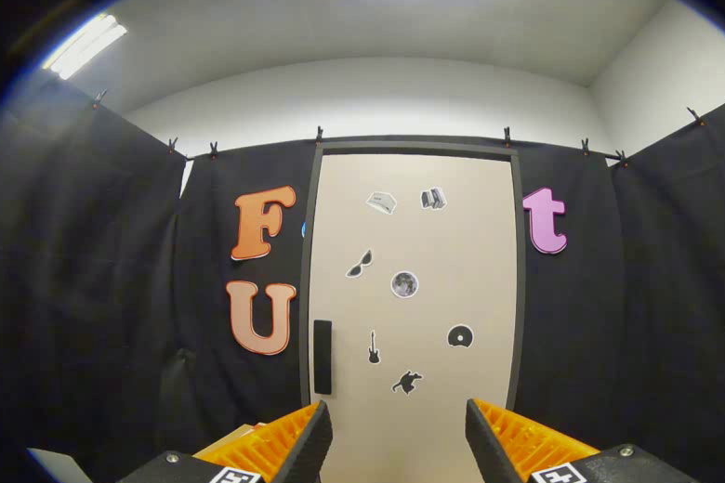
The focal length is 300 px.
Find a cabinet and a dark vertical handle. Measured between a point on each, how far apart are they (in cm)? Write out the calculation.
Cabinet: at (414, 322), depth: about 46.9 cm
Dark vertical handle: at (322, 357), depth: about 45.2 cm
Gap in the image plane: about 15.5 cm
Depth gap = 46.9 - 45.2 = 1.7 cm
Total distance = sqrt(gap in the image plane^2 + depth gap^2) = sqrt(15.5^2 + 1.7^2) = 15.6 cm
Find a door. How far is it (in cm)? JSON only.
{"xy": [436, 249], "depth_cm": 47.7}
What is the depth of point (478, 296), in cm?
46.8
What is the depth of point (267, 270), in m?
1.010
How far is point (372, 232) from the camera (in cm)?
48.3
